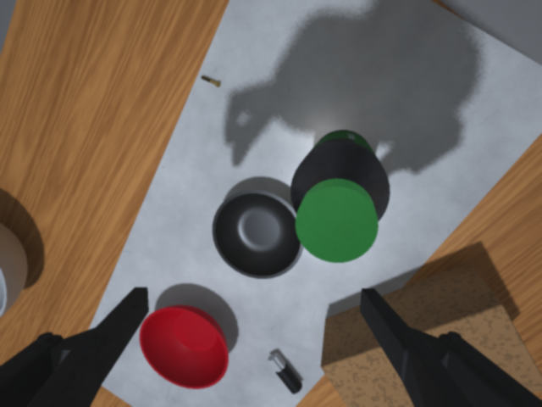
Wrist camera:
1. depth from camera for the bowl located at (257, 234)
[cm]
29.2 centimeters
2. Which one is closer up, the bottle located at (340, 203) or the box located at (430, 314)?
the bottle
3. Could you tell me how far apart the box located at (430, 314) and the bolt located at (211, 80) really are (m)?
0.248 meters
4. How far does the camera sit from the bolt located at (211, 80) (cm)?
26.2 centimeters
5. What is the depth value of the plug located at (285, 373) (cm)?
32.0 centimeters
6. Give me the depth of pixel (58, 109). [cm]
30.7 centimeters
